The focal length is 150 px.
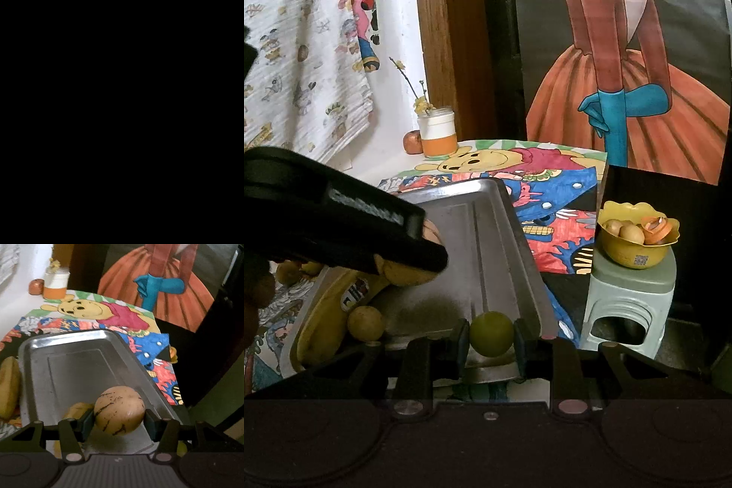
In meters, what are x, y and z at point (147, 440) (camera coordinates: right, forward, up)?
(0.035, 0.187, -0.101)

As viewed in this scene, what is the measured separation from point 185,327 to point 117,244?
1.893ft

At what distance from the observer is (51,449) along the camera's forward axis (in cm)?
14.4

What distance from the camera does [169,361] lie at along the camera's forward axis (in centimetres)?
33.3

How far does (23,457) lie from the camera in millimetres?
48

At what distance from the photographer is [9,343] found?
0.809 feet

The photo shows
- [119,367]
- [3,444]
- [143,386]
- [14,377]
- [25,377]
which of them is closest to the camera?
[3,444]

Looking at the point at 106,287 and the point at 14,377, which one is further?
the point at 106,287

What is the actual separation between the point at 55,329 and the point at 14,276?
0.291 metres

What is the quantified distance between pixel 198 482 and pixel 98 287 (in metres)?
0.813

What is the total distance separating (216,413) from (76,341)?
0.794 metres

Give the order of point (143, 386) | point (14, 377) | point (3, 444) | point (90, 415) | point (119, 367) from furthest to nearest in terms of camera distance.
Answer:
point (119, 367) → point (143, 386) → point (14, 377) → point (90, 415) → point (3, 444)

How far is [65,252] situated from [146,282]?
412 mm

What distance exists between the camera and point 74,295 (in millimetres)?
486

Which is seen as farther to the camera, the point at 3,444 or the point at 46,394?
the point at 46,394

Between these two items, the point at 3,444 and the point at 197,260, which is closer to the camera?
the point at 3,444

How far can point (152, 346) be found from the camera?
1.128ft

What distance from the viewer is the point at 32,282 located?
41.0 centimetres

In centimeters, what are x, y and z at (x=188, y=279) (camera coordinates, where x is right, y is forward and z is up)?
(33.5, 63.1, 43.8)

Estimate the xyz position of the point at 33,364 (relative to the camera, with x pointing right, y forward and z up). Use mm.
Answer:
(-150, 229, 5)

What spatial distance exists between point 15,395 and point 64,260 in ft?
1.644

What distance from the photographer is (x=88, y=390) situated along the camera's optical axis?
0.733 feet

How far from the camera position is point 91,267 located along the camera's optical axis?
631 millimetres
